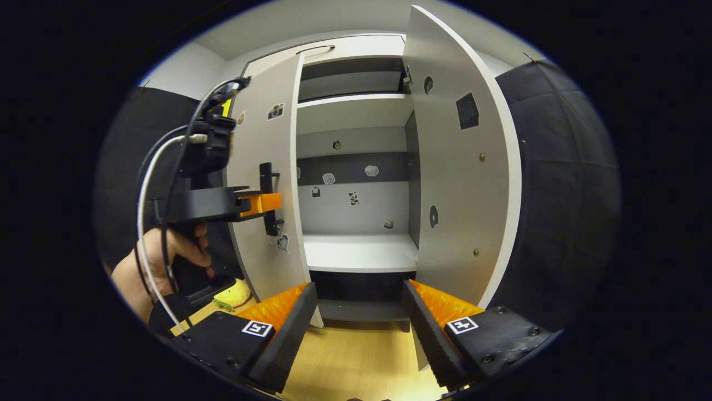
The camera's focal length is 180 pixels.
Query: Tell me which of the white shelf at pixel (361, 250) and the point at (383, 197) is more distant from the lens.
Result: The point at (383, 197)
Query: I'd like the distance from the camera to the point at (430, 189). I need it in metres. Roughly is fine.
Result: About 0.33 metres
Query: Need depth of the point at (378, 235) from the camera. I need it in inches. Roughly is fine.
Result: About 26 inches
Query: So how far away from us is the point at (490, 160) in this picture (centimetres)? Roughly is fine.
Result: About 13 centimetres
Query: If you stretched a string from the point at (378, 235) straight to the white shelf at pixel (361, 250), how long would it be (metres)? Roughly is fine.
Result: About 0.14 metres
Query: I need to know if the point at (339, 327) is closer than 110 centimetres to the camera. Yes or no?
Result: Yes
